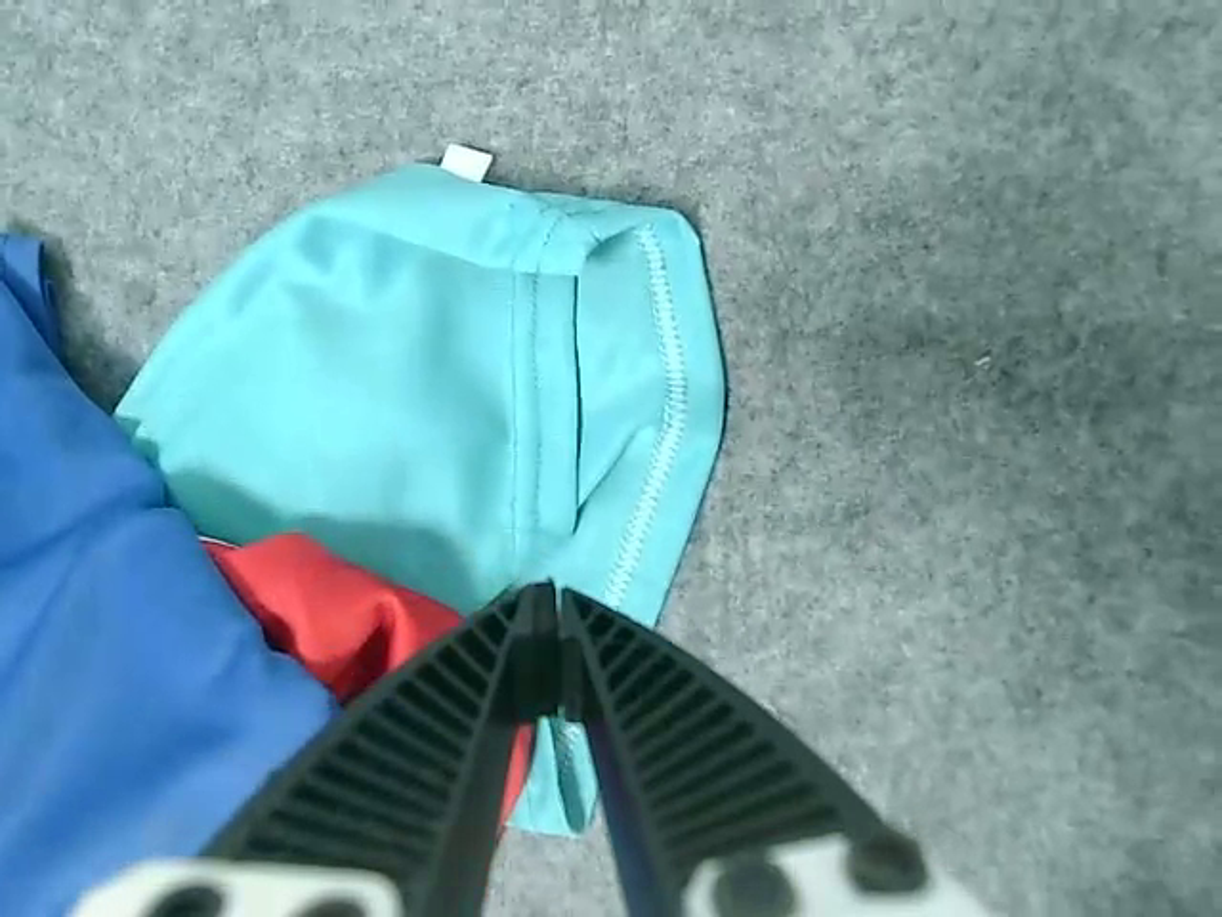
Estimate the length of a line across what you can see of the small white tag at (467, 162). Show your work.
Actual span ≈ 1.2 cm
Endpoints: (442, 154), (488, 169)
Span in the image = √((488 - 442)² + (169 - 154)²) = 48 px
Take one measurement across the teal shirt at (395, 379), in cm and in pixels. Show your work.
Actual span ≈ 14.4 cm
Endpoints: (165, 337), (719, 439)
Span in the image = √((719 - 165)² + (439 - 337)²) = 563 px
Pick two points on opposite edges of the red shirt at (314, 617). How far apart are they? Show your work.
Actual span ≈ 2.3 cm
Endpoints: (294, 658), (343, 561)
Span in the image = √((343 - 294)² + (658 - 561)²) = 109 px
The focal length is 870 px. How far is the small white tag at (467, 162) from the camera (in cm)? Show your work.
Depth = focal length × actual span / span in the image = 870 × 1.2 / 48 = 21.8 cm
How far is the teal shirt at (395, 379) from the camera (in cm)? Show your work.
Depth = focal length × actual span / span in the image = 870 × 14.4 / 563 = 22.3 cm
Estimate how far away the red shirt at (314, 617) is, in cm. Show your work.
Depth = focal length × actual span / span in the image = 870 × 2.3 / 109 = 18.4 cm
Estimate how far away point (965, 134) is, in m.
0.205
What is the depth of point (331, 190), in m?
0.228
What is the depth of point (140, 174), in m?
0.238
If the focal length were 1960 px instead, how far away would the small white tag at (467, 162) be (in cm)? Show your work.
Depth = focal length × actual span / span in the image = 1960 × 1.2 / 48 = 49.0 cm
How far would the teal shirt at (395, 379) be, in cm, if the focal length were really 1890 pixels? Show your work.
Depth = focal length × actual span / span in the image = 1890 × 14.4 / 563 = 48.3 cm
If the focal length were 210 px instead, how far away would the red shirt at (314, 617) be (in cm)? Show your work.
Depth = focal length × actual span / span in the image = 210 × 2.3 / 109 = 4.4 cm
